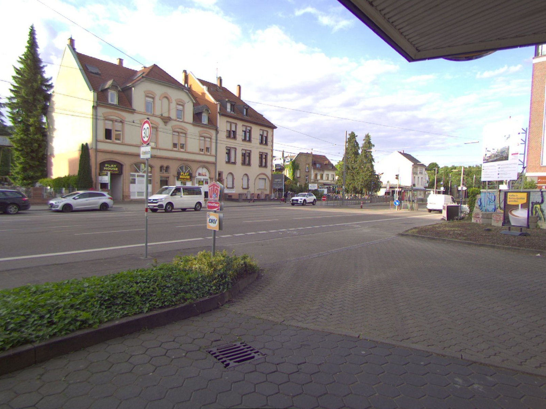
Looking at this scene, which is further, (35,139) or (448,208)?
(35,139)

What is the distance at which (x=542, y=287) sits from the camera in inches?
231

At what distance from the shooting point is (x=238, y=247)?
1004 cm

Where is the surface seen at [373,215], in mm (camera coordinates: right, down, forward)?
(7324, 792, 24879)

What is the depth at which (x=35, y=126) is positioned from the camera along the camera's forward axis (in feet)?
125

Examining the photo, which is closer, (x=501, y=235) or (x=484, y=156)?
(x=501, y=235)

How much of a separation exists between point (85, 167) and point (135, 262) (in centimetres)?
2808

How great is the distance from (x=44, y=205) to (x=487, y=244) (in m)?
27.4

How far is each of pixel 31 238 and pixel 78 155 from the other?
77.6 ft

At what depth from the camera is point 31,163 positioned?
38.6 meters

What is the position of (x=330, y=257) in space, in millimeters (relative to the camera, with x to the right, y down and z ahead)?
(1516, 1340, 8970)

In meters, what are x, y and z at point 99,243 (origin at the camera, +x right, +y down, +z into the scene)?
(-5.37, 1.15, 10.16)

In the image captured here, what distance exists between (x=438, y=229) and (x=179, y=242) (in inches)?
389

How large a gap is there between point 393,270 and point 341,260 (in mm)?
1490

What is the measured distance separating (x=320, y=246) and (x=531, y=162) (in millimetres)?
33480

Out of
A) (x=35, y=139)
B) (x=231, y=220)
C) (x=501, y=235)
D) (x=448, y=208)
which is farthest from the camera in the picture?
(x=35, y=139)

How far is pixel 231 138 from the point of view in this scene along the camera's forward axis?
4668cm

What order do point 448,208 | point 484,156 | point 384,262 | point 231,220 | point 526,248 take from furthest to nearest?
point 448,208 > point 484,156 > point 231,220 > point 526,248 > point 384,262

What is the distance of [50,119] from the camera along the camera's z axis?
124ft

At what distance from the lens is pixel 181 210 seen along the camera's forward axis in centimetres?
2369

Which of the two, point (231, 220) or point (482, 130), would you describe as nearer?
point (231, 220)

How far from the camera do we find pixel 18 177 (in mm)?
37861

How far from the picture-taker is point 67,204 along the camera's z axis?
23.4 m
